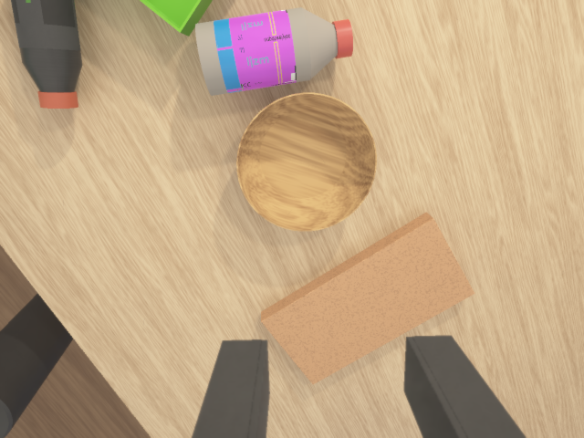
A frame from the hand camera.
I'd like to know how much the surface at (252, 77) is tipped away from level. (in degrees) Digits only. 41
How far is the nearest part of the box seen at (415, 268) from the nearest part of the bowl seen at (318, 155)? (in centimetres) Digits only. 6.6
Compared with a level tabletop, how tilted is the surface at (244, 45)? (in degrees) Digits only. 12
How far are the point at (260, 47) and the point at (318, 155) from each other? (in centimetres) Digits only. 12.5
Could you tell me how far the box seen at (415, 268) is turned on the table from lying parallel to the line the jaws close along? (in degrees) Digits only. 31
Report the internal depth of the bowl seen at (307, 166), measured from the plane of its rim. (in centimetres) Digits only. 4.0
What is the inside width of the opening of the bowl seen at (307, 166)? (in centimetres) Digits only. 12.7
